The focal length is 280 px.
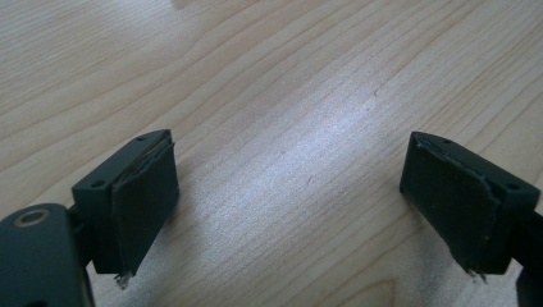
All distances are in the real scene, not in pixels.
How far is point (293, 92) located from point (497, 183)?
7.9 cm

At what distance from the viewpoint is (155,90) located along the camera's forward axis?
12.0 cm

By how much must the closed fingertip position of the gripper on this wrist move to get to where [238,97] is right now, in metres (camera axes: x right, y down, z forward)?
(-0.024, -0.026, 0.008)

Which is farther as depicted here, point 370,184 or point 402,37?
point 402,37

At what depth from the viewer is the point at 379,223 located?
0.100 metres

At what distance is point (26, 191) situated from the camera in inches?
3.95

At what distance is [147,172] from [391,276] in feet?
0.276

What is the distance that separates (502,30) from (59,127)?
212 millimetres

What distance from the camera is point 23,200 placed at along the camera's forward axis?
0.099 metres

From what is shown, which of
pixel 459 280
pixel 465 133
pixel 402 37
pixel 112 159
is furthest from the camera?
pixel 402 37

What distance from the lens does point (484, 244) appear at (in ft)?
0.212

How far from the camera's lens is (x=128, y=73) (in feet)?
0.403

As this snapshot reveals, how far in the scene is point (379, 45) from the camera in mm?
134

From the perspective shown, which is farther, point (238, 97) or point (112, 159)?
point (238, 97)

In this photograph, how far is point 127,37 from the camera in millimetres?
131

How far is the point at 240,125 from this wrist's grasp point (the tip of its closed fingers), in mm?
26

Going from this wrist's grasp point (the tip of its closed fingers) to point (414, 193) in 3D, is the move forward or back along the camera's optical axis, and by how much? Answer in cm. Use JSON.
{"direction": "back", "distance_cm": 2.0}

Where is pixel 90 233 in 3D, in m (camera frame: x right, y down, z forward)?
(-0.042, 0.018, 0.063)

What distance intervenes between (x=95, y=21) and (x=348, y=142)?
134mm

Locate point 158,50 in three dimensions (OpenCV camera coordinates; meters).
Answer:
(-0.053, -0.048, 0.129)

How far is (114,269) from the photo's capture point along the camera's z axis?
6.6 cm

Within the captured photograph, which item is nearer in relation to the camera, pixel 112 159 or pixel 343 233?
pixel 112 159

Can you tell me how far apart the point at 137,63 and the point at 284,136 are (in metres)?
0.075

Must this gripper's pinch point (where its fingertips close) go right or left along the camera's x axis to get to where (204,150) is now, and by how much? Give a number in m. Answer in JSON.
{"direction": "left", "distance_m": 0.036}

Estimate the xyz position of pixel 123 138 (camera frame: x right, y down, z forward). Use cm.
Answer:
(-5.9, -0.6, 11.0)

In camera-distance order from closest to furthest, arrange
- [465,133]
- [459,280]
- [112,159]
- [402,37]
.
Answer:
1. [112,159]
2. [459,280]
3. [465,133]
4. [402,37]
